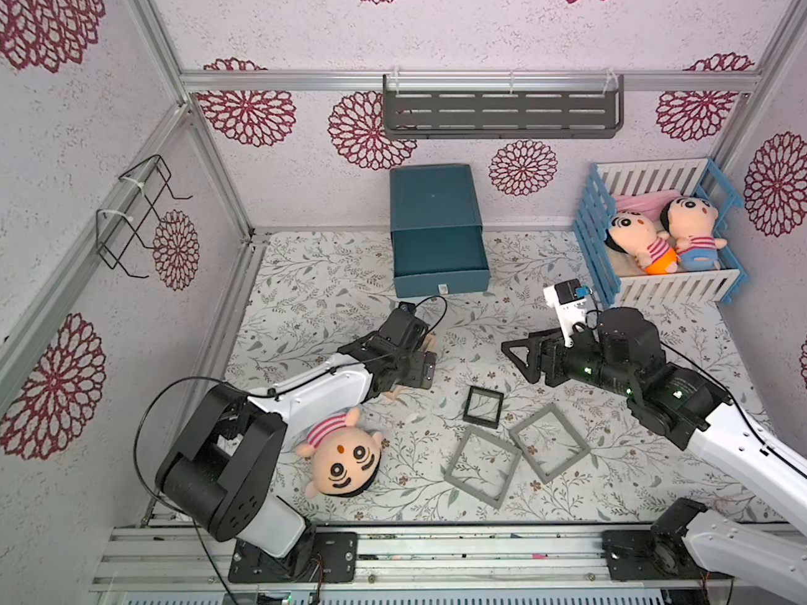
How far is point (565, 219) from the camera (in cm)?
127.8
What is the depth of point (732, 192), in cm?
103.1
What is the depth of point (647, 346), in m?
0.55
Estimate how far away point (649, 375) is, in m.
0.56
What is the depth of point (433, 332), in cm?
104.2
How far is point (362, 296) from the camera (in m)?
1.11
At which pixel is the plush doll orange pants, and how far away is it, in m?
(632, 234), 1.049 m
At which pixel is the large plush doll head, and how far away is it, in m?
(346, 463), 0.767 m
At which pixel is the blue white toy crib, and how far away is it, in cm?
(647, 231), 103.8 cm
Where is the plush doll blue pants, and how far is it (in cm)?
(691, 219), 104.5 cm
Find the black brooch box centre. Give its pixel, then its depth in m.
(483, 406), 0.930 m
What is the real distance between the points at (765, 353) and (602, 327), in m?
0.64
